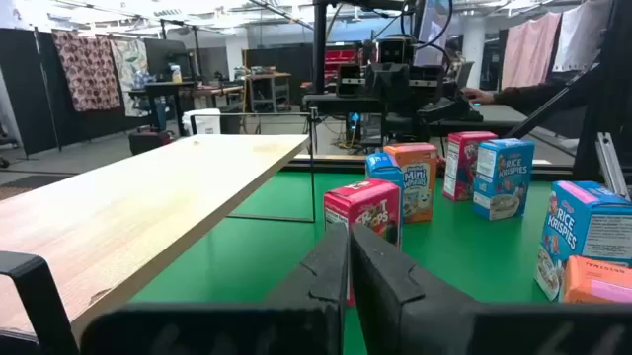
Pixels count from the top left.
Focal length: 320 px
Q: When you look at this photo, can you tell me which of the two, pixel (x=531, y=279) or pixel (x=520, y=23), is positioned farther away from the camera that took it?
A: pixel (x=520, y=23)
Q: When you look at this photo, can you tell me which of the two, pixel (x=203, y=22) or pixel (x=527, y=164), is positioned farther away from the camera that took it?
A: pixel (x=203, y=22)
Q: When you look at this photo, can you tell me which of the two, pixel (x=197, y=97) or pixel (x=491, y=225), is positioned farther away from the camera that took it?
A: pixel (x=197, y=97)
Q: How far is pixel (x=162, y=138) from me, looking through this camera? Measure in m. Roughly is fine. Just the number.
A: 4.0
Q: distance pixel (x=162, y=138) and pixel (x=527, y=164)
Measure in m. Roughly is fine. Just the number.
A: 4.2
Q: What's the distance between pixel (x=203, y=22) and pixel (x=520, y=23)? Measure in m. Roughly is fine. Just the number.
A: 4.6
